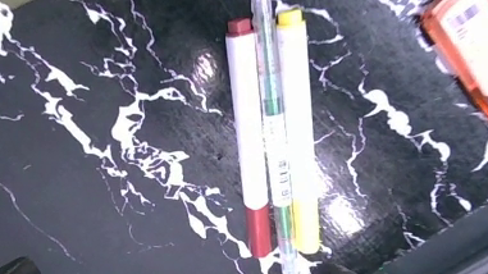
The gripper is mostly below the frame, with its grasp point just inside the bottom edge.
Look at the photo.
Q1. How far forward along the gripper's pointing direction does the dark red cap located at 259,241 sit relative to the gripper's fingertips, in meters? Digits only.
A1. 0.079

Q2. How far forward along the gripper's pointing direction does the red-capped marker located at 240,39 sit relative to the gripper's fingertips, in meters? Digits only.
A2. 0.123

